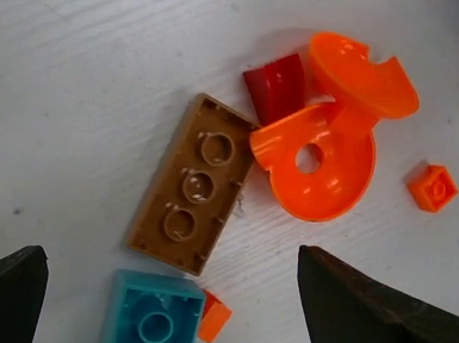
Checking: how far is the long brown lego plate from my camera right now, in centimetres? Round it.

18

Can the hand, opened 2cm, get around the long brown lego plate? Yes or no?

No.

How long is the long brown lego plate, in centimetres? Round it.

6

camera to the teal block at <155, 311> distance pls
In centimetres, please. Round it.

17

